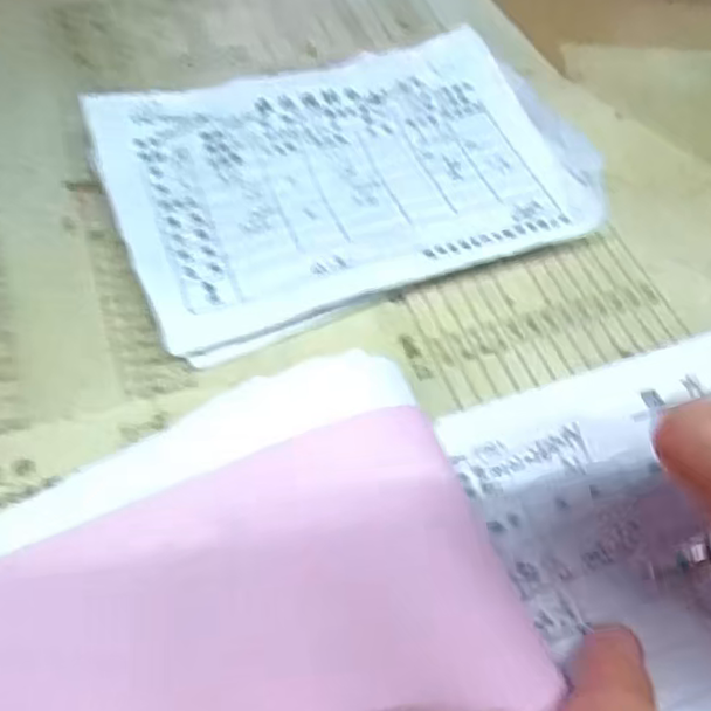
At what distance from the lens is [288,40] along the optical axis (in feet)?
1.018

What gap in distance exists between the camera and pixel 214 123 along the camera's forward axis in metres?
0.265

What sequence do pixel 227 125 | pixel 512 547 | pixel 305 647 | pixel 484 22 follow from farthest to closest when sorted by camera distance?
pixel 484 22, pixel 227 125, pixel 512 547, pixel 305 647

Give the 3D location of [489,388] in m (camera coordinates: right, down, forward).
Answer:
(0.040, 0.010, 0.232)

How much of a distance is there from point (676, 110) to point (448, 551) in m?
0.221

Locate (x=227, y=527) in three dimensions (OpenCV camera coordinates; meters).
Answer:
(-0.029, 0.039, 0.178)

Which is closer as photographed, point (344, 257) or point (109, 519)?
point (109, 519)

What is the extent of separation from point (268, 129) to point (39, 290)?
9.3 cm

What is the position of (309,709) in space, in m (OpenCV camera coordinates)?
(-0.009, 0.072, 0.159)

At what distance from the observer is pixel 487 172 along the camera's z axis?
0.268 m

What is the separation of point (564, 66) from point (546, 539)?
207mm

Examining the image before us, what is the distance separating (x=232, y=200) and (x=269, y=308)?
0.045 meters

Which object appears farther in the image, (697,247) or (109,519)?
(697,247)

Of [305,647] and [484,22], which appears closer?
[305,647]

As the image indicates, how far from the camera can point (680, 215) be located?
277 mm

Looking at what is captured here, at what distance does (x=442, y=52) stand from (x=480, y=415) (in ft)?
0.503

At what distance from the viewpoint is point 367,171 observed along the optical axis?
265 mm

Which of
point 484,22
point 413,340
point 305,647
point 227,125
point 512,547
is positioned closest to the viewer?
point 305,647

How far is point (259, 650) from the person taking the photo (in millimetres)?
165

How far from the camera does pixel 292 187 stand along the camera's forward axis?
0.851 feet

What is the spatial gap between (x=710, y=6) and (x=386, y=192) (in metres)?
0.207

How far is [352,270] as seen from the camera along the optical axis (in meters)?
0.238

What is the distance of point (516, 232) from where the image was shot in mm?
251
